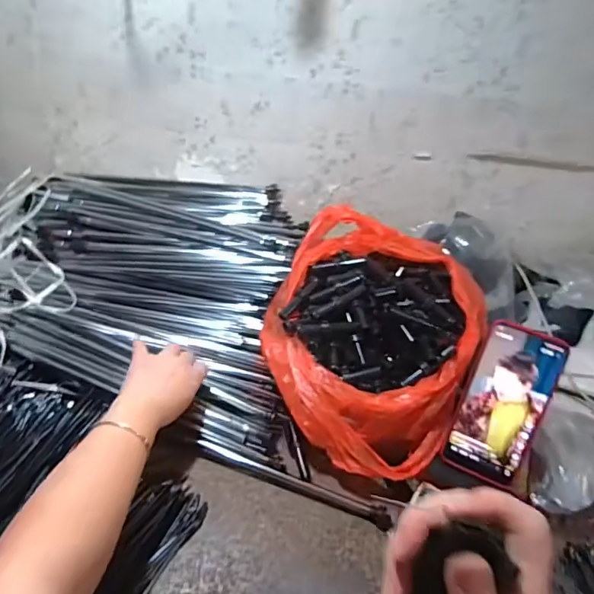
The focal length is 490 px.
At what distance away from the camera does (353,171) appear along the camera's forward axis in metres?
0.777

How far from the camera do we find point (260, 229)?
2.631 feet

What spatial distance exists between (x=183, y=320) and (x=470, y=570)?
55.0 cm

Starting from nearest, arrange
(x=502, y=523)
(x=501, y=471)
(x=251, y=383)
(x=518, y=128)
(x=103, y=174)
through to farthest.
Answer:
1. (x=502, y=523)
2. (x=501, y=471)
3. (x=251, y=383)
4. (x=518, y=128)
5. (x=103, y=174)

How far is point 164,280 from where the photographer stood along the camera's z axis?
0.754 metres

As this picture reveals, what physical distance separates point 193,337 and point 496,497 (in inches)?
20.33

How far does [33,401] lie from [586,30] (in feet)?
2.692

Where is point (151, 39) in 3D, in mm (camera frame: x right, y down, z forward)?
(-203, -360, 685)

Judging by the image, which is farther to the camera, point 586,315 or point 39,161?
point 39,161

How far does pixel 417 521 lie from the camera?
0.765 feet

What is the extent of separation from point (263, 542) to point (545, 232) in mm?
646

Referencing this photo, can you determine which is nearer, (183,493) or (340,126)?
(183,493)

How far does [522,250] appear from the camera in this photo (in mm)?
813

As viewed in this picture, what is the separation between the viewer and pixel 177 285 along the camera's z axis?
0.757 m

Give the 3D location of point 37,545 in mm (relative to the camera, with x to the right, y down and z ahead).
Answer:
(-168, 161, 316)

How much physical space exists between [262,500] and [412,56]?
2.001ft

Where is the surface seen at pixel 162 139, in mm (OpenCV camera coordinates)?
(-215, -252, 783)

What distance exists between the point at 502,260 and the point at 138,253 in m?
0.549

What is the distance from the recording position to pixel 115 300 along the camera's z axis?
694mm

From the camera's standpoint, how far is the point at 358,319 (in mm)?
585

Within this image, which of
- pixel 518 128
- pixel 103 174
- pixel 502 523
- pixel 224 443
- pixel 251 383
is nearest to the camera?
pixel 502 523

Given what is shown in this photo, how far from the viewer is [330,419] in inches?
21.07

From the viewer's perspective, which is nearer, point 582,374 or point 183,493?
point 183,493
